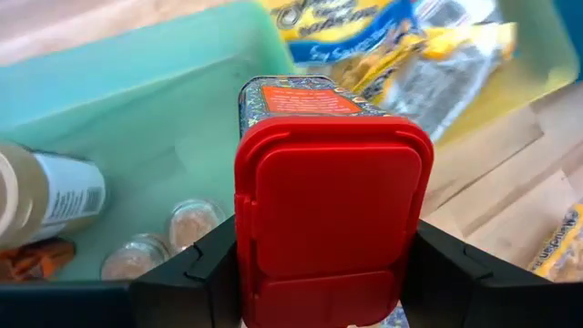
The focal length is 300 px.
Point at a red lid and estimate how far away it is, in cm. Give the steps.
Position in the image: (332, 210)
Endpoints: (237, 222), (416, 222)
Size in the image = 416 - 237 = 179 px
Actual size ≈ 4.4 cm
Distance = focal length · actual size / size in the image = 300 · 4.4 / 179 = 7.4 cm
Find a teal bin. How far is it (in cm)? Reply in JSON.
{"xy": [183, 101], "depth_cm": 25.8}
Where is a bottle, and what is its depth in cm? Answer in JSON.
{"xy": [46, 195], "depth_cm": 15.5}
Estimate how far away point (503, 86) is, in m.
0.33
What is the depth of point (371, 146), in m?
0.06
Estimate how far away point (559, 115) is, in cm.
34.7
